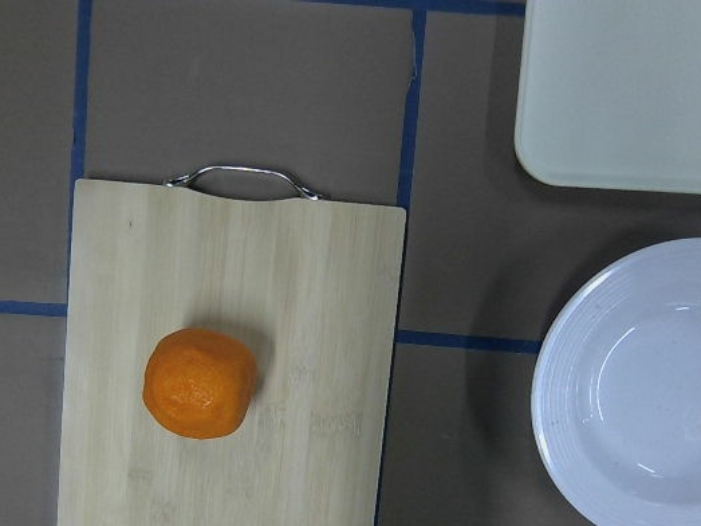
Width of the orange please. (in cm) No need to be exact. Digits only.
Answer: 7
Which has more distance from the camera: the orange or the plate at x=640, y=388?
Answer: plate
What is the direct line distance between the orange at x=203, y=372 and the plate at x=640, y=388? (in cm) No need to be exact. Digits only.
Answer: 32
